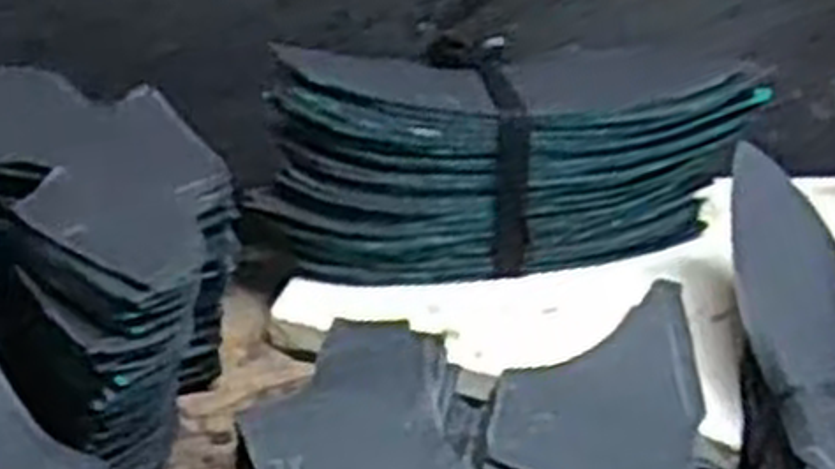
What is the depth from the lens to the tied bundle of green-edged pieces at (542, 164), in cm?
66.4
